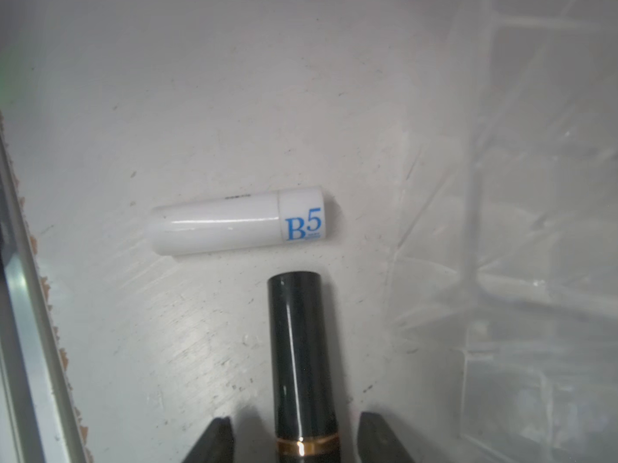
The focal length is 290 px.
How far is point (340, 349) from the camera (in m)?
0.103
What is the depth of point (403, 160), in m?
0.121
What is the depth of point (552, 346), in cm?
9.4
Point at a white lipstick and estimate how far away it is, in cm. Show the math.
Pixel: (234, 223)
Endpoints: (147, 235), (326, 212)
Apparent span = sqrt((326 - 147)^2 + (235 - 212)^2) = 180 px
Physical span: about 6.9 cm
Distance = focal length * physical span / apparent span = 290 * 6.9 / 180 = 11.1 cm
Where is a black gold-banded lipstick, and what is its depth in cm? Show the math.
Pixel: (303, 357)
Endpoints: (273, 392), (332, 389)
Apparent span = sqrt((332 - 273)^2 + (392 - 389)^2) = 59 px
Physical span: about 1.8 cm
Distance = focal length * physical span / apparent span = 290 * 1.8 / 59 = 8.8 cm
